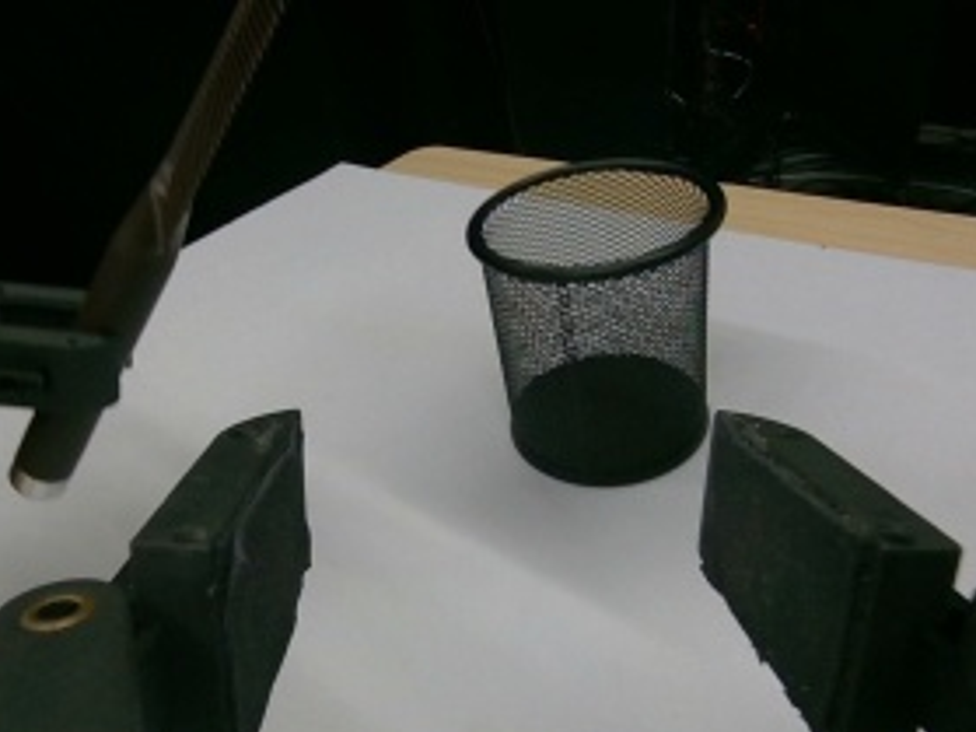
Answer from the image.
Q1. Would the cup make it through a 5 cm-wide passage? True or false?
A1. false

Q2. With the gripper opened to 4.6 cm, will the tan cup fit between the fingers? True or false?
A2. The camera can't see the tan cup from here.

